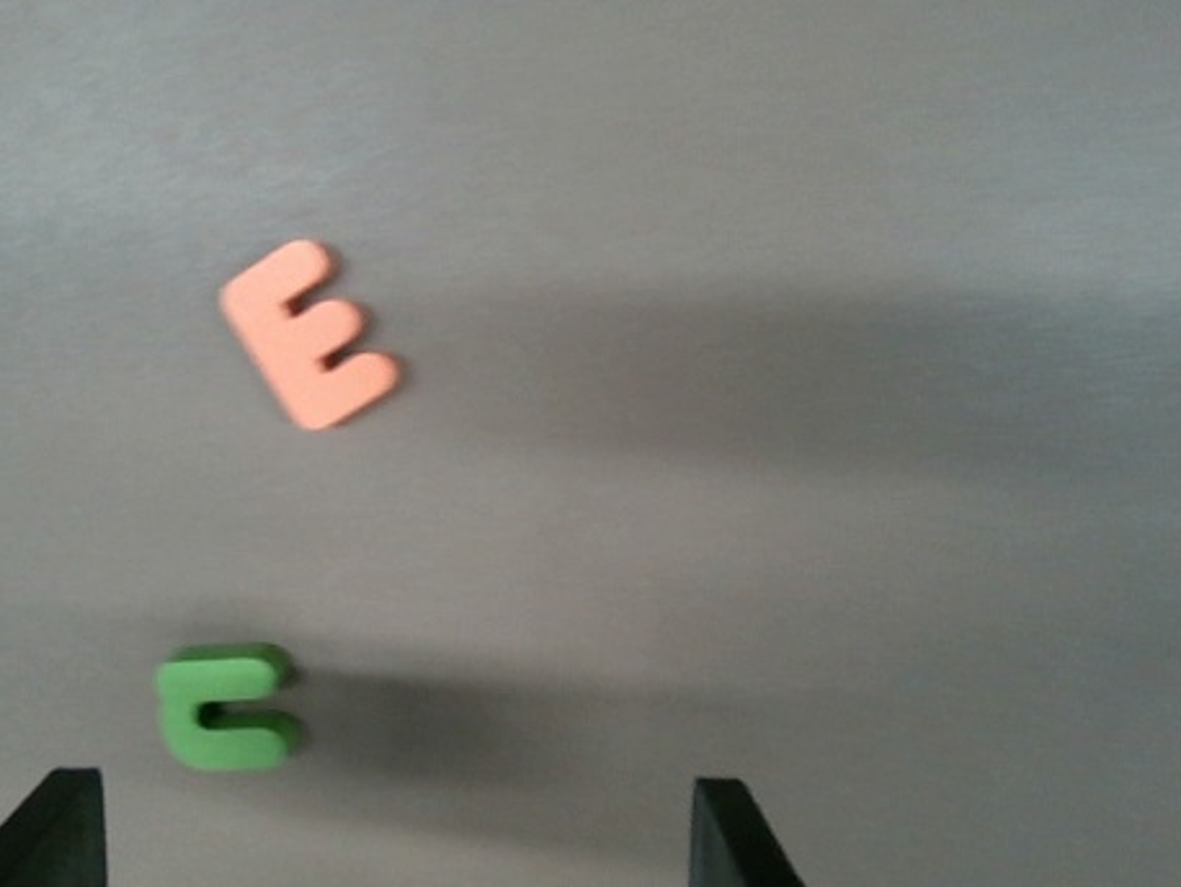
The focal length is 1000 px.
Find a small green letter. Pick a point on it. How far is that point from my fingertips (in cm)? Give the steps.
Where the fingertips would meet: at (399, 824), depth ≈ 16.4 cm
Small green letter: at (210, 738), depth ≈ 19.9 cm
Forward = object depth - fingertip depth = 19.9 - 16.4 = 3.5 cm
Right of the fingertips ≈ -4.0 cm
Down from the fingertips ≈ -0.4 cm
Total distance = sqrt(forward^2 + right^2 + down^2) = sqrt(3.5^2 + (-4.0)^2 + (-0.4)^2) = 5.3 cm
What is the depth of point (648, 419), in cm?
18.6
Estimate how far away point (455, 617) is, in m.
0.197
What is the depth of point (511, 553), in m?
0.194
